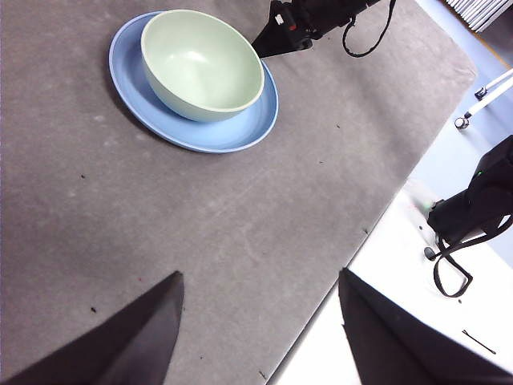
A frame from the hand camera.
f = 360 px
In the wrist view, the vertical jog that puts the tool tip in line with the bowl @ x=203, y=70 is 5.5 cm up.
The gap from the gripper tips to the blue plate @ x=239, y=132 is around 33.8 cm.
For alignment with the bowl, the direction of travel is left.
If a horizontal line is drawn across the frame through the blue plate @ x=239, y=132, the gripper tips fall below it.
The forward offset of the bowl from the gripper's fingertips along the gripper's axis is 37.8 cm.
